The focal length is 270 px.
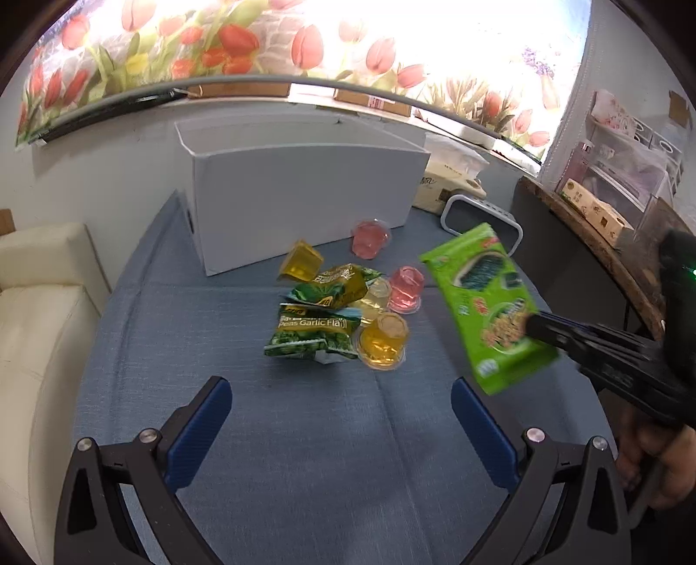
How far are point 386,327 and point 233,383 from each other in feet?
0.394

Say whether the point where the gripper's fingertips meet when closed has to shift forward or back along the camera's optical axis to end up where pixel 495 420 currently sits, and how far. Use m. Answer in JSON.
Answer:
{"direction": "back", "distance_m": 0.056}

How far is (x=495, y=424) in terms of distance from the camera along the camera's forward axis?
7.3cm

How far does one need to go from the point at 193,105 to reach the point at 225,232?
0.411 meters

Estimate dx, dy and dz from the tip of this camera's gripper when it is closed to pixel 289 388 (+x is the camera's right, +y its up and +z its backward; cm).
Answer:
(-3.9, -2.8, -5.1)

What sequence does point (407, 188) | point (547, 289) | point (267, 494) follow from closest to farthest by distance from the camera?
point (267, 494)
point (407, 188)
point (547, 289)

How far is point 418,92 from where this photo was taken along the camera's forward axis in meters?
0.432

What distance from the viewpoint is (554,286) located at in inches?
42.14

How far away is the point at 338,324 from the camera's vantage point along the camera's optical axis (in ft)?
0.620

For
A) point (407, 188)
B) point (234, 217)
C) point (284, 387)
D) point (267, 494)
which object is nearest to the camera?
point (267, 494)

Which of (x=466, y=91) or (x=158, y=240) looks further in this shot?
(x=466, y=91)

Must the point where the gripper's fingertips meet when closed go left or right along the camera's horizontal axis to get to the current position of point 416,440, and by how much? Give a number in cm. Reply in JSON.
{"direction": "right", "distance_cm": 5.3}

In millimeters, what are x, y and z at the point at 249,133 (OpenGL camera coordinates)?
(-142, 250, -324)

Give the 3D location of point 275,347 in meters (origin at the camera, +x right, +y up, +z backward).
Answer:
(-0.047, -0.031, -0.176)

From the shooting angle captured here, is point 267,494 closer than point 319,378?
Yes

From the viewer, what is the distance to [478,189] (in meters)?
0.394

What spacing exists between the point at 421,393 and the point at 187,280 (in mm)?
234

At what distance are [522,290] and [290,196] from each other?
22.1 cm

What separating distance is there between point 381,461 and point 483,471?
88 mm

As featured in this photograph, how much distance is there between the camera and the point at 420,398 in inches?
7.73

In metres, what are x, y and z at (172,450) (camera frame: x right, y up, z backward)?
(-0.051, -0.045, -0.059)

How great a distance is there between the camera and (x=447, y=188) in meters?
0.402

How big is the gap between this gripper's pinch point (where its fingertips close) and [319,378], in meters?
0.069

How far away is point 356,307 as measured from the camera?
22.2 cm

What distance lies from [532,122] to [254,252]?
0.831 meters

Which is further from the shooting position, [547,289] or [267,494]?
[547,289]

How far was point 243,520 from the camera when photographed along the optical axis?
11.1 centimetres
